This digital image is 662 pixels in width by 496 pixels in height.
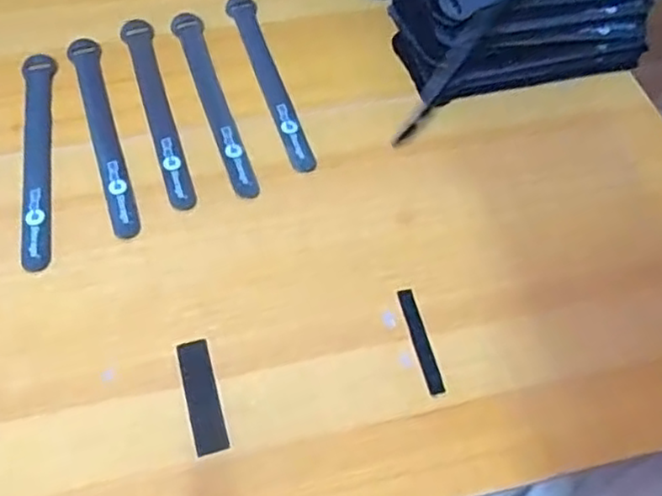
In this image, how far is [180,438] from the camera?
39.3 cm

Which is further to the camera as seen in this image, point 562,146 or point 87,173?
point 562,146

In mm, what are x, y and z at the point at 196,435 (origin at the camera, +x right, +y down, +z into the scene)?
(-81, 111, 393)

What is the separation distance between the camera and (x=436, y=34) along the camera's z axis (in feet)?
1.658

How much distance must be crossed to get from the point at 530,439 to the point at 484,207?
173mm

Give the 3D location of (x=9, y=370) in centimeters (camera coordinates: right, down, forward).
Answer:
(-20.1, 7.7, 40.1)

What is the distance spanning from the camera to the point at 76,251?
1.447 ft

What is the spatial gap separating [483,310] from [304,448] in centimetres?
15.7

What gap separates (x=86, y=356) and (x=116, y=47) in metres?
0.270

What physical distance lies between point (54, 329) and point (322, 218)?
7.68 inches

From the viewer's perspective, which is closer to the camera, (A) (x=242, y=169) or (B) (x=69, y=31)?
(A) (x=242, y=169)

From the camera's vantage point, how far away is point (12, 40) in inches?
20.61

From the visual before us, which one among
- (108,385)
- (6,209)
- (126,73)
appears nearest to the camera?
(108,385)

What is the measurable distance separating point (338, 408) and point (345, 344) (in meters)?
0.042

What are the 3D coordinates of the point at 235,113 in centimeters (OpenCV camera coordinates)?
(-7.7, -10.8, 51.7)

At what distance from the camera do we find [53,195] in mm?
462

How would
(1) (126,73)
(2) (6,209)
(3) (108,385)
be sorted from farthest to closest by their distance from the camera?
(1) (126,73)
(2) (6,209)
(3) (108,385)

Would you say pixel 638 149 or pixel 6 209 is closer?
pixel 6 209

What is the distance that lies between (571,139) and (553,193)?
0.056m

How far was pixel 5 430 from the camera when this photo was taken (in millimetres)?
387

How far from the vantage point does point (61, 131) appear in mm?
492

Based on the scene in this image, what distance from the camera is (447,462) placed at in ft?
1.324

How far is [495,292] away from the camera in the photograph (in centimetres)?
47.4
